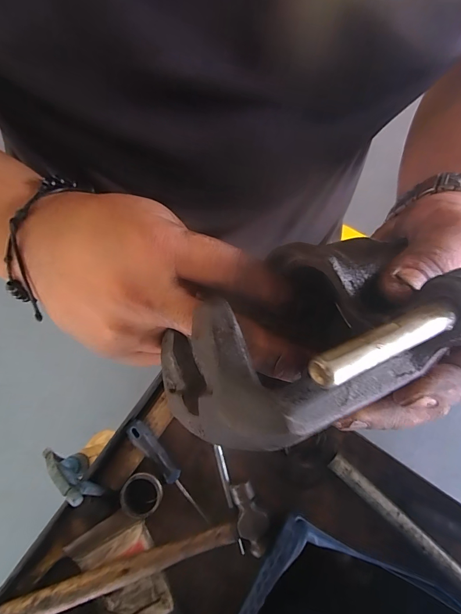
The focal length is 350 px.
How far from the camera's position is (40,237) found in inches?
7.24

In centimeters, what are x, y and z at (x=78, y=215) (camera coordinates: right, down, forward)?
(-7.7, -4.6, 18.2)

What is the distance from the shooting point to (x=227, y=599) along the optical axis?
0.452 meters

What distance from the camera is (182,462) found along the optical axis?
0.488 metres

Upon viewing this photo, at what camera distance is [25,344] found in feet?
4.852

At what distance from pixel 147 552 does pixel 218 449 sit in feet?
0.485

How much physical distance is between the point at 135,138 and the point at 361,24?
12.9 cm

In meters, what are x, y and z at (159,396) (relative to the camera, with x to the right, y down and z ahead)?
(-0.099, 0.126, 0.498)

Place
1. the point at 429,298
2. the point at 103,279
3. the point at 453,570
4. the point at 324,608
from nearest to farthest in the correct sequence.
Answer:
the point at 429,298 → the point at 103,279 → the point at 453,570 → the point at 324,608

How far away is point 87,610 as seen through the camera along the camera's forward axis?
439 mm

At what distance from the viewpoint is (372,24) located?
0.161 metres

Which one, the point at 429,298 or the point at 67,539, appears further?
the point at 67,539

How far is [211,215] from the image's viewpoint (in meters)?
0.257

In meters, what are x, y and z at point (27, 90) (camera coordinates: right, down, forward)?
(-0.102, -0.109, 0.182)

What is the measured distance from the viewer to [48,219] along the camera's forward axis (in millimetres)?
186

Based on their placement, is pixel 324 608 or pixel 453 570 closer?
pixel 453 570

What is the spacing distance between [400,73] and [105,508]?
540 mm

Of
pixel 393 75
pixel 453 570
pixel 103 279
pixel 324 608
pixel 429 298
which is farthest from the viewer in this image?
pixel 324 608

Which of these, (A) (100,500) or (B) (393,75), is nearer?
(B) (393,75)

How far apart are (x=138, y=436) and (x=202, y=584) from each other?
208 mm

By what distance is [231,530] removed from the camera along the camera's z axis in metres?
0.452

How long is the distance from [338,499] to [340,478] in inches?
1.13
